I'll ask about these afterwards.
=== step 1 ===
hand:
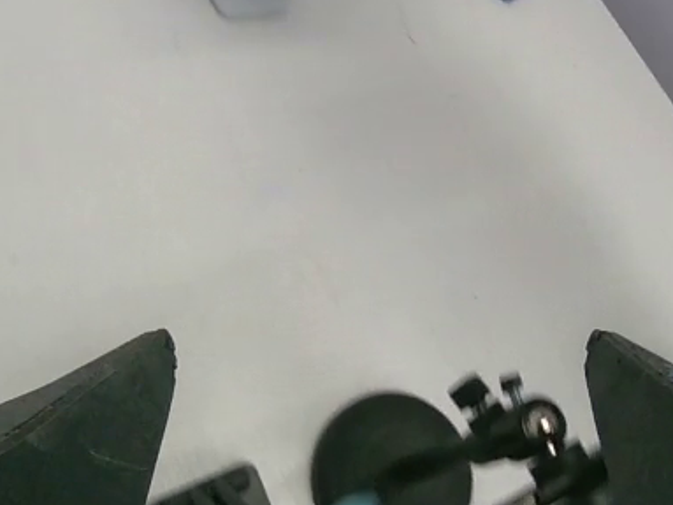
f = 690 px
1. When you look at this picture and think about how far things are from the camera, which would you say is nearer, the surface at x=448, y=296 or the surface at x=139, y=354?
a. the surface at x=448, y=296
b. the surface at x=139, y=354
b. the surface at x=139, y=354
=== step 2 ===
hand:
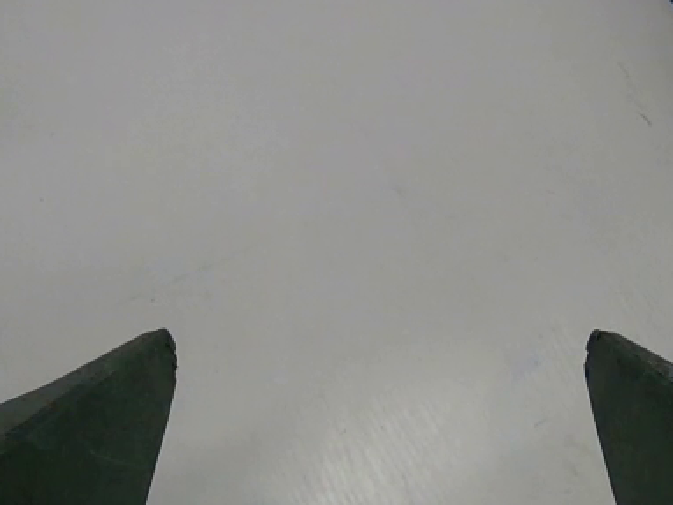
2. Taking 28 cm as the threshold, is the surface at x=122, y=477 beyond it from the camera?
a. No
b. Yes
a. No
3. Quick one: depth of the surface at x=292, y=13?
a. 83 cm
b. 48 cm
b. 48 cm
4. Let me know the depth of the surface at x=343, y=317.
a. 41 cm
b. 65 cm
a. 41 cm
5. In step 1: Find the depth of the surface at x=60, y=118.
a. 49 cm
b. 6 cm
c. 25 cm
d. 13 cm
a. 49 cm
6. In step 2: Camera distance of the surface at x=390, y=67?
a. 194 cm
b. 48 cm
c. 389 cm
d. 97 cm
b. 48 cm
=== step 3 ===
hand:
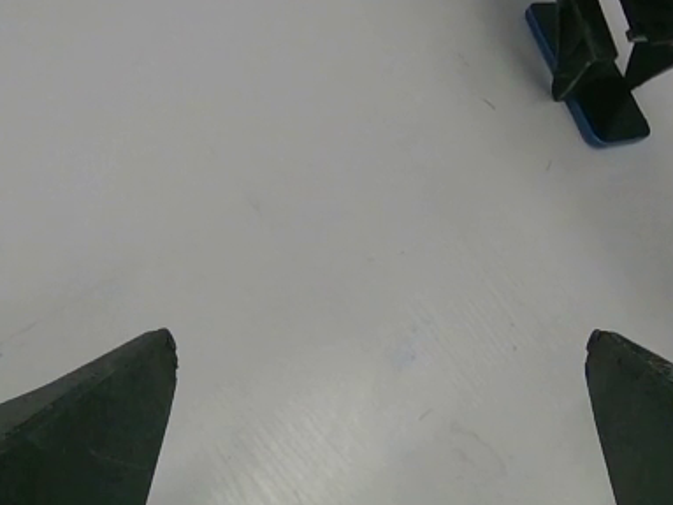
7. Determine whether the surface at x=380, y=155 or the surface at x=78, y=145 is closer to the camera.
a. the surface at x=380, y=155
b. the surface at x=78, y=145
b. the surface at x=78, y=145
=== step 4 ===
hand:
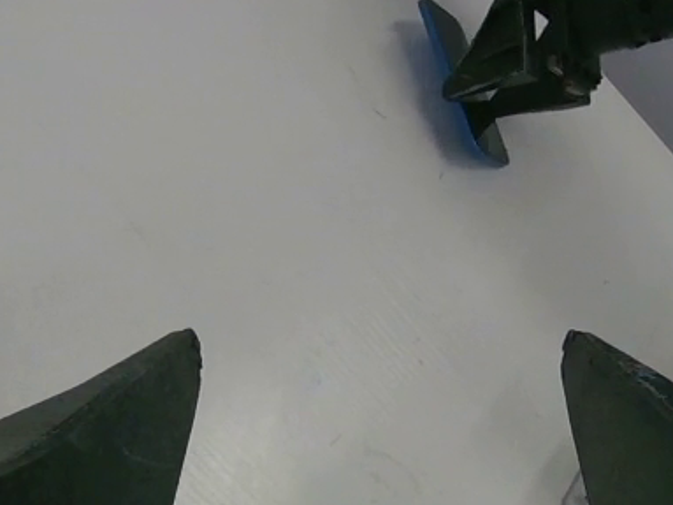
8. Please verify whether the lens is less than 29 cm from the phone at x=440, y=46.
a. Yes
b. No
b. No
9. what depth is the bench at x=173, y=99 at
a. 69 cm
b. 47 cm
b. 47 cm
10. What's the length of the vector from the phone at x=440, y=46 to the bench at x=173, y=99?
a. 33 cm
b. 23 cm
b. 23 cm
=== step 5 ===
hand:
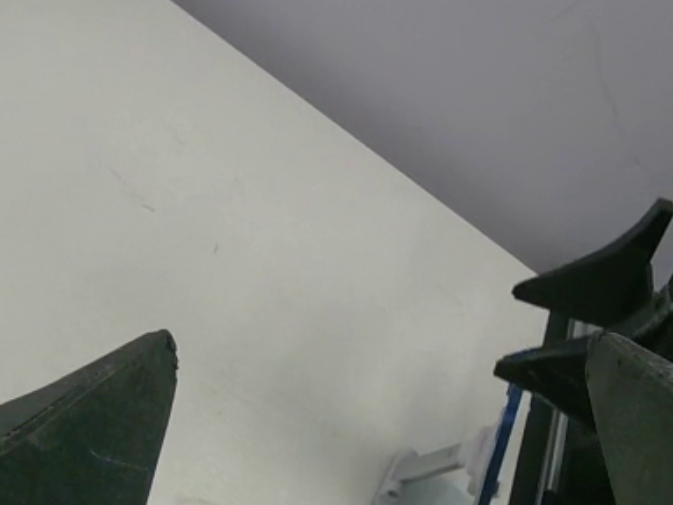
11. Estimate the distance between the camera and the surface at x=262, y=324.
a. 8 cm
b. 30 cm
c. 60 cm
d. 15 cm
c. 60 cm
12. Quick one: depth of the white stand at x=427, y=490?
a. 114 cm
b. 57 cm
b. 57 cm
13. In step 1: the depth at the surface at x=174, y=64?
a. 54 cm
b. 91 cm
a. 54 cm
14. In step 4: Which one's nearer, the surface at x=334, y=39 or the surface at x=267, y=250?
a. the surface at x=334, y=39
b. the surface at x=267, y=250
b. the surface at x=267, y=250
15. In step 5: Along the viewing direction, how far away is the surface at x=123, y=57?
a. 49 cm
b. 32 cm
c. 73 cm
c. 73 cm
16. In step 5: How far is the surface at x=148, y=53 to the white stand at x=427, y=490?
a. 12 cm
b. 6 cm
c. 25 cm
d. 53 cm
d. 53 cm
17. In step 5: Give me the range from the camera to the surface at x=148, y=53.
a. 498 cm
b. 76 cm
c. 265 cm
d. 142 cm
b. 76 cm
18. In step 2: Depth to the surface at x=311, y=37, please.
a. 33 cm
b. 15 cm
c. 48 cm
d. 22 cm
c. 48 cm
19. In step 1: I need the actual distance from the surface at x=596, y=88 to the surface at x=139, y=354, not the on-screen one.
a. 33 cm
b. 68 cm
b. 68 cm
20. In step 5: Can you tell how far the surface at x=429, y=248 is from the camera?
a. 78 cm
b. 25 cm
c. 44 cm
a. 78 cm
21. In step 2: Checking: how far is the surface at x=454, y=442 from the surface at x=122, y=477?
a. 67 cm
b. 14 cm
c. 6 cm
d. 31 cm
d. 31 cm
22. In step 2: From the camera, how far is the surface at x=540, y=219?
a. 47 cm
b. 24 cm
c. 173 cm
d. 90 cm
a. 47 cm
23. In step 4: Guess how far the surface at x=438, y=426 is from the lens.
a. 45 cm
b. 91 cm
a. 45 cm
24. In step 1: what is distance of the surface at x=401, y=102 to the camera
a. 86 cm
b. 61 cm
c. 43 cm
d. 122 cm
b. 61 cm
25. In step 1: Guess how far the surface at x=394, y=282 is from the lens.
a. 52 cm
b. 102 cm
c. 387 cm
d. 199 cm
a. 52 cm
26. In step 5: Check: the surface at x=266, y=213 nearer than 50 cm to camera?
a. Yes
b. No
b. No
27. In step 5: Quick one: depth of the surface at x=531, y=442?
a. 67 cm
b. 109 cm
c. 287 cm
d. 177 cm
a. 67 cm
